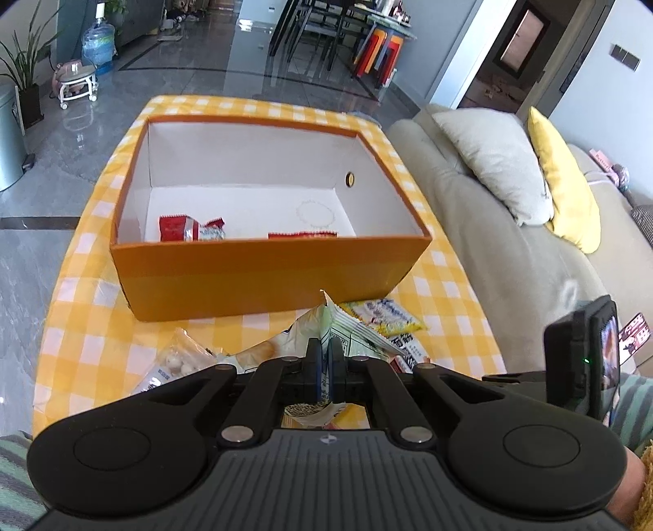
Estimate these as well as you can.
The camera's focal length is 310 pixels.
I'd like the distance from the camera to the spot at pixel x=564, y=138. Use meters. 1.105 meters
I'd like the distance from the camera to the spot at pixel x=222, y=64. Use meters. 1.861 meters
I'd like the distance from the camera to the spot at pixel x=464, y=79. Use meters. 1.869 meters
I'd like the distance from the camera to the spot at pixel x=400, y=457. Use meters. 0.053 meters
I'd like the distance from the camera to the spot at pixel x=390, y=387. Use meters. 0.082 meters
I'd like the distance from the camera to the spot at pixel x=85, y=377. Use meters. 0.205 meters
